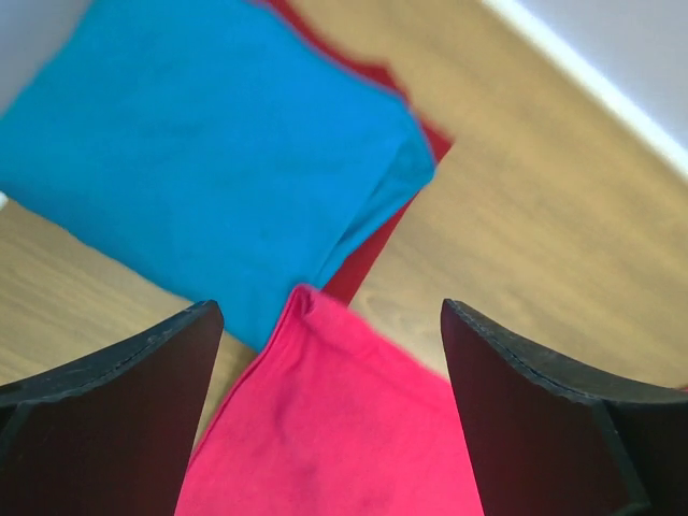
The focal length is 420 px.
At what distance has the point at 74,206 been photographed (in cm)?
26.8

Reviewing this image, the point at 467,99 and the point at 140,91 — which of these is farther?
the point at 467,99

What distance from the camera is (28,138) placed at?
0.27 m

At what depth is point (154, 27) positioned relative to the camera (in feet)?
0.97

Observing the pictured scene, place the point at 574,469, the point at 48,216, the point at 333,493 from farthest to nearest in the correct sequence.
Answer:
the point at 333,493 > the point at 48,216 > the point at 574,469

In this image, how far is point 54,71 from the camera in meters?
0.28

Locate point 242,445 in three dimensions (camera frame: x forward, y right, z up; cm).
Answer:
(31.1, -7.8, -13.5)

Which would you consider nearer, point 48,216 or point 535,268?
point 48,216

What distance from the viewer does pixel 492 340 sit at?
103mm

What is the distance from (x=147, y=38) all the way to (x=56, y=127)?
88 millimetres

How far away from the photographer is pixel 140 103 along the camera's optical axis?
11.28 inches

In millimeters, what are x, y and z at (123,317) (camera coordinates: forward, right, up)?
(300, -161, -39)

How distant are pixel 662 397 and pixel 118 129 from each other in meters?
0.32

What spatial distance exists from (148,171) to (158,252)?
0.06m

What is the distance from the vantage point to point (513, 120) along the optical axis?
0.41 meters

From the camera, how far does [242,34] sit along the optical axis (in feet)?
1.01

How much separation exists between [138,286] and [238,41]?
0.20 metres

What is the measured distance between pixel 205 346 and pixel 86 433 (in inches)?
2.41

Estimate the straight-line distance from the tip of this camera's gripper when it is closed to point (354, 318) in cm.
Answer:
17.7

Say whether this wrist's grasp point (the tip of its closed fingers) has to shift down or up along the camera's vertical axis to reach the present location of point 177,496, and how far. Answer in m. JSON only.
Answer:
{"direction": "down", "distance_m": 0.048}

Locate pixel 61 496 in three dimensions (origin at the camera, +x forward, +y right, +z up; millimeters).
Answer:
(71, -48, -39)

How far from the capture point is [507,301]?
39.4 centimetres

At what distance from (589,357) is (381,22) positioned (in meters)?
0.38

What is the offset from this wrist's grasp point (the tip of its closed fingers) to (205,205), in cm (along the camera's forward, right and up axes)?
(14.1, -9.2, 5.6)

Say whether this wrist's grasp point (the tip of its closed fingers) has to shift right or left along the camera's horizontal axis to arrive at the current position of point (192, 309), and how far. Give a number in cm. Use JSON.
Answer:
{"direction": "left", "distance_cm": 4.2}

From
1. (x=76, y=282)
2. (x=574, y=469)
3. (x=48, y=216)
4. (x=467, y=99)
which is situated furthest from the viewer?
(x=467, y=99)

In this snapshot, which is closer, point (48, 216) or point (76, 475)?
point (76, 475)
